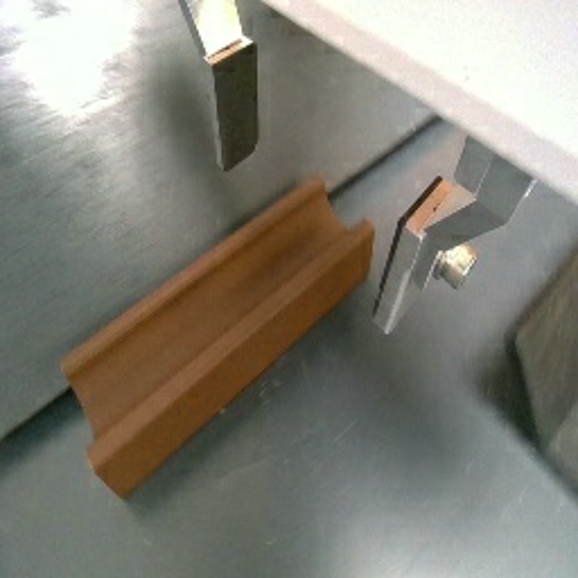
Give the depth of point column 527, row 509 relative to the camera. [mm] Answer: Depth: 138 mm.
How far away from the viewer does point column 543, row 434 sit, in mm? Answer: I'd estimate 141 mm.
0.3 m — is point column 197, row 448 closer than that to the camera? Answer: yes
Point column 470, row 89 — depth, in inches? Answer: 2.5 in or so.
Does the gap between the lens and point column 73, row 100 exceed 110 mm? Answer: yes
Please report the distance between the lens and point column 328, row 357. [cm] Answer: 17.8 cm or so.
